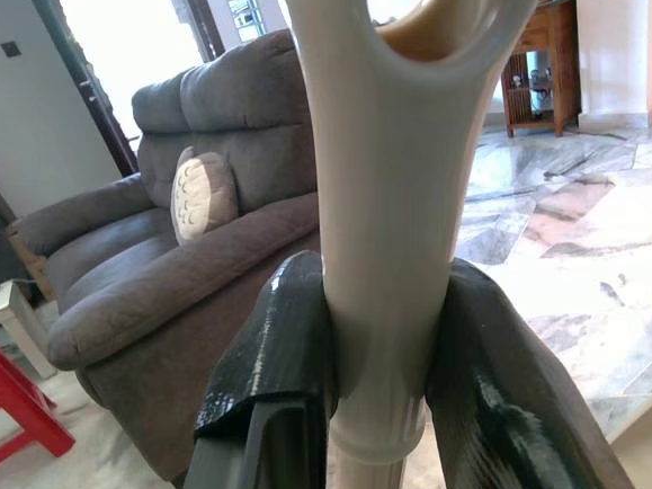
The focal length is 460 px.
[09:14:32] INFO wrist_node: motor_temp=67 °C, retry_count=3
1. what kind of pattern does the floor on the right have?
marble-like veins and patches
2. Can you tell how far the spot at pixel (634, 337) is from the camera?
Approximately 41.8in.
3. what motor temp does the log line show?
67 °c
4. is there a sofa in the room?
yes, there's a sofa
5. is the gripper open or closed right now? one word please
closed
